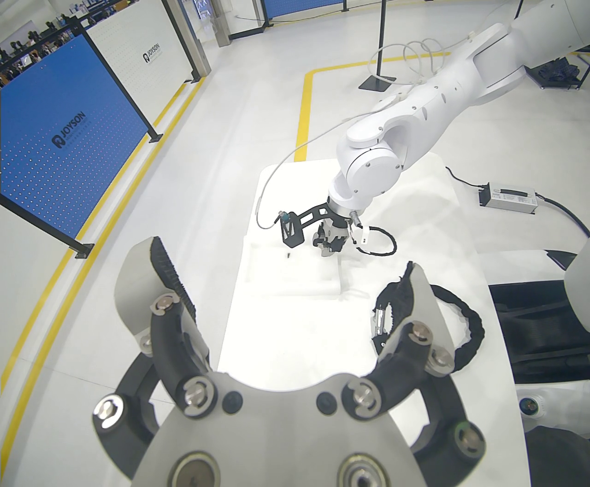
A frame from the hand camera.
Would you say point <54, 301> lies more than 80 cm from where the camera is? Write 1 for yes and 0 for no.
1
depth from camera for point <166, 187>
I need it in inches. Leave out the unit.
78.4
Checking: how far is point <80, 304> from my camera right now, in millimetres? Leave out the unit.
1485
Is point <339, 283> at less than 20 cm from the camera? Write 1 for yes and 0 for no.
0
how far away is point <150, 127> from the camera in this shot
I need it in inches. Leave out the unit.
96.3
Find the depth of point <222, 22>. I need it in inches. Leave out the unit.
146.4
